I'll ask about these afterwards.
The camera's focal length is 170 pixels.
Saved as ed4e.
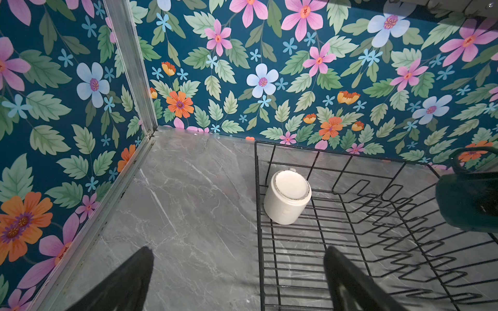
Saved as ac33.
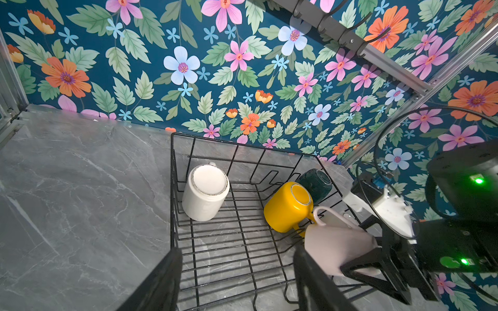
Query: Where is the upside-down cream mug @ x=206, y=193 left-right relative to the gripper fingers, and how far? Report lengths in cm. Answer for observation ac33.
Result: 6.2 to the left
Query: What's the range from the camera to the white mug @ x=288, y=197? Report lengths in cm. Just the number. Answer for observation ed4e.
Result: 33.5
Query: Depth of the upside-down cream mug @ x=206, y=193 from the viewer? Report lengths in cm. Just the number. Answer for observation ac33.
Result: 31.4
